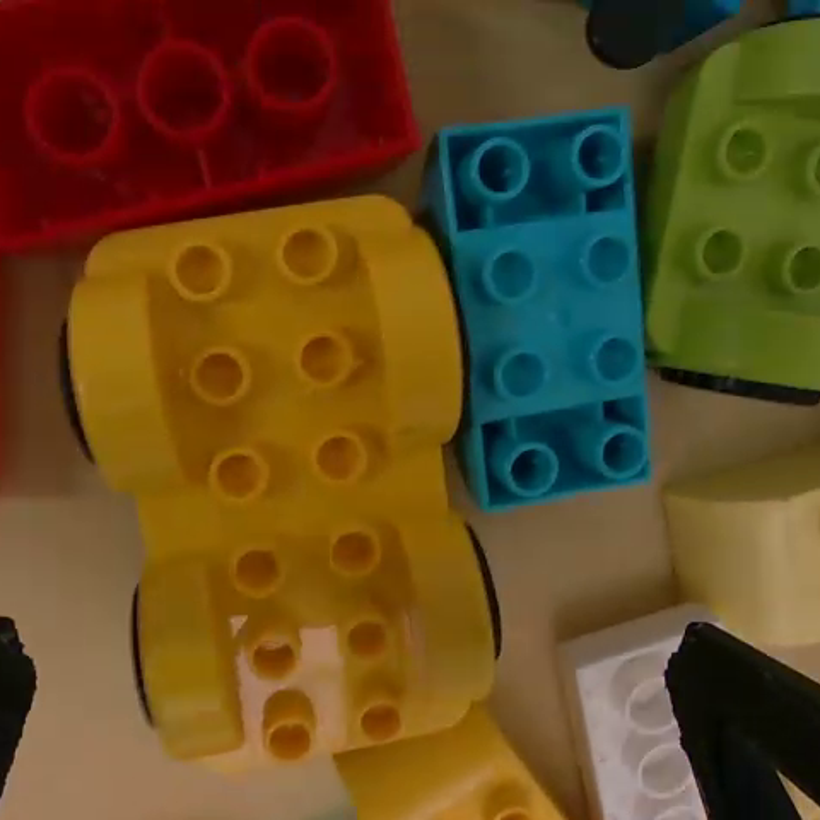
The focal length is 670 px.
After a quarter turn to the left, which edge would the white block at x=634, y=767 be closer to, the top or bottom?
top
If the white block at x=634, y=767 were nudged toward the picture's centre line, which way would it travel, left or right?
left
